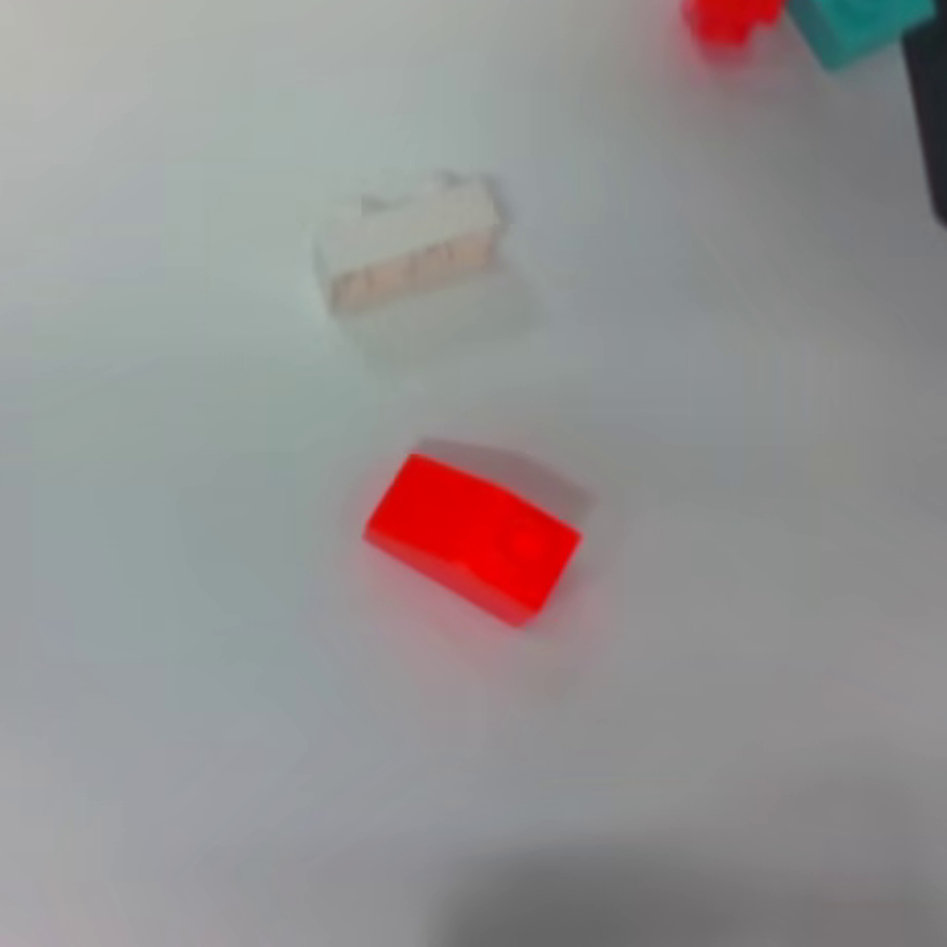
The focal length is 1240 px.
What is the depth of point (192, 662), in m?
0.212
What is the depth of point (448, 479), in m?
0.206
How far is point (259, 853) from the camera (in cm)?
20.4
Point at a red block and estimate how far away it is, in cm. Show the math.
Pixel: (457, 526)
Edges: (390, 488), (555, 584)
Apparent size = √((555 - 390)² + (584 - 488)²) = 191 px
Actual size ≈ 3.1 cm
Depth = focal length × actual size / apparent size = 1240 × 3.1 / 191 = 20.1 cm
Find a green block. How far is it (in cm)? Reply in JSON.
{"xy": [851, 11], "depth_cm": 23.5}
